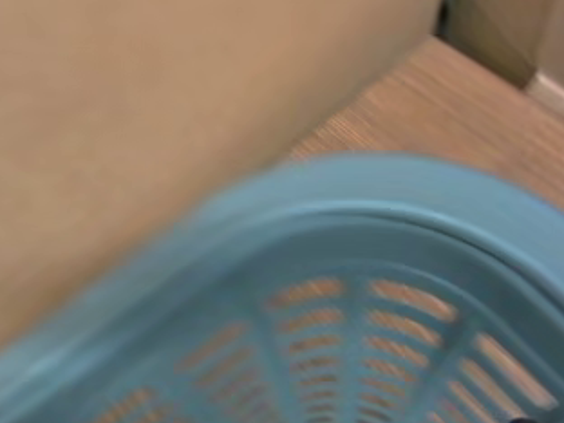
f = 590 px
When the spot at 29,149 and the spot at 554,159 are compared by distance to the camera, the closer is the spot at 29,149.
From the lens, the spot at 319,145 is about 51.6 cm away.
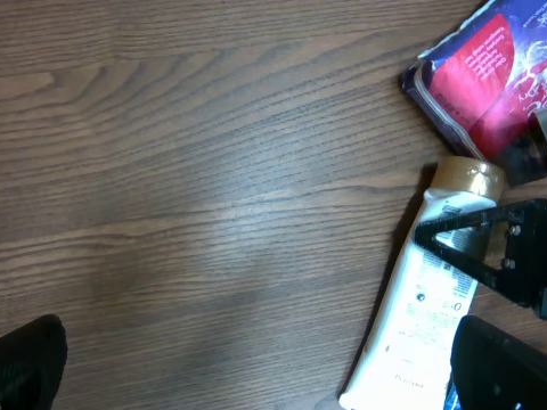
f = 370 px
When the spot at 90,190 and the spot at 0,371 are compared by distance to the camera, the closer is the spot at 0,371.
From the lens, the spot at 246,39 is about 30.0 cm away.
